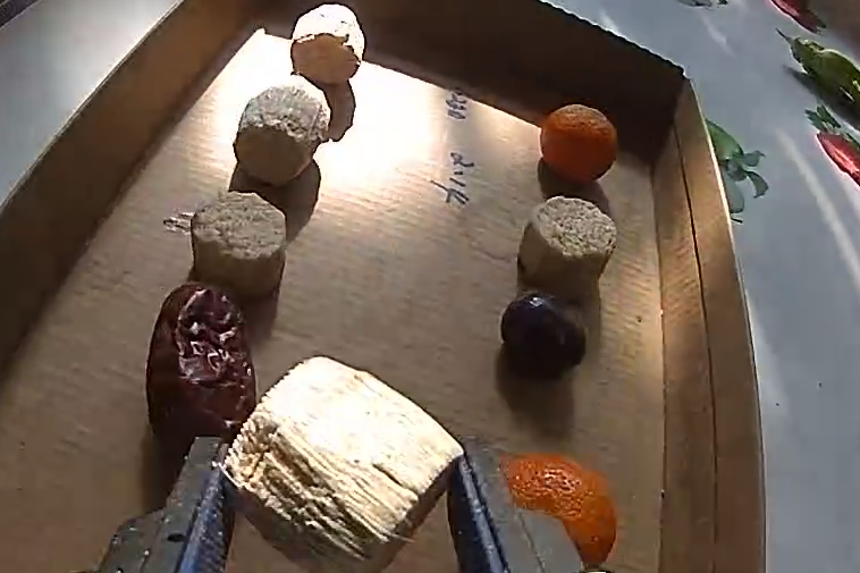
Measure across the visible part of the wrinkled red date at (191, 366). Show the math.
Real span ≈ 2.5 cm
Endpoints: (147, 373), (250, 359)
Apparent span = √((250 - 147)² + (373 - 359)²) = 104 px
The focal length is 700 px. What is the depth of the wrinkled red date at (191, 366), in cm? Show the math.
Depth = focal length · real span / apparent span = 700 · 2.5 / 104 = 16.8 cm
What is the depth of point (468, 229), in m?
0.234
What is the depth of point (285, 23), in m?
0.289
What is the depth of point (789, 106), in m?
0.382
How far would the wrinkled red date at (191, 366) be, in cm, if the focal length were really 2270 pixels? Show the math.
Depth = focal length · real span / apparent span = 2270 · 2.5 / 104 = 54.6 cm
